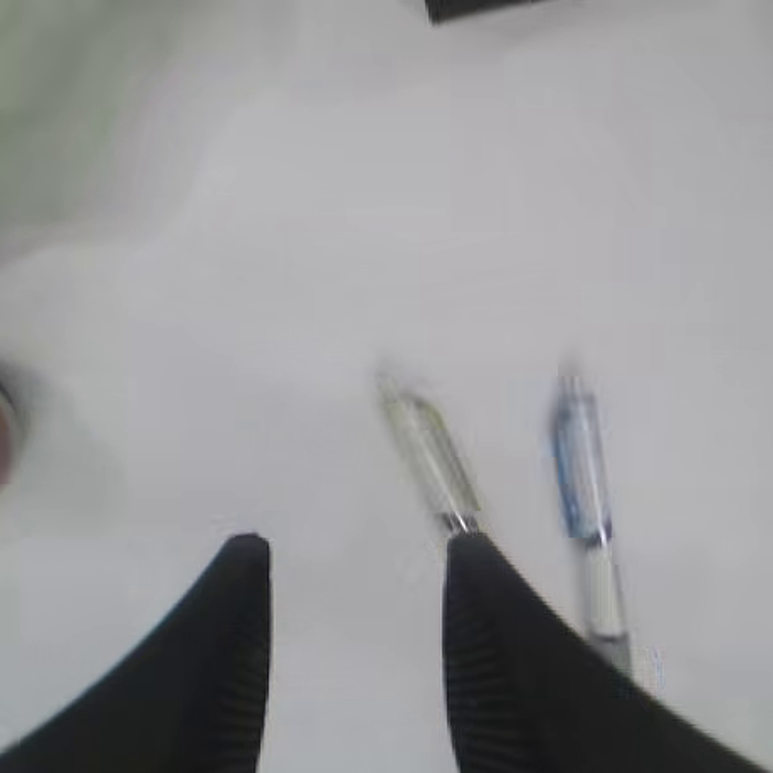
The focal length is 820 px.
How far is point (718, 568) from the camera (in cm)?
29.5
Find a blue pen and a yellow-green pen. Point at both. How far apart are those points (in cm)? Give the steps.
Blue pen: at (582, 479), depth ≈ 27.9 cm
Yellow-green pen: at (427, 457), depth ≈ 27.3 cm
Gap across the image ≈ 5.3 cm
Depth gap = 27.9 − 27.3 = 0.6 cm
Distance = √(gap across the image² + depth gap²) = √(5.3² + 0.6²) = 5.3 cm
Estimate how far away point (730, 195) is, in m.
0.287
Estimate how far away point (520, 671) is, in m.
0.082
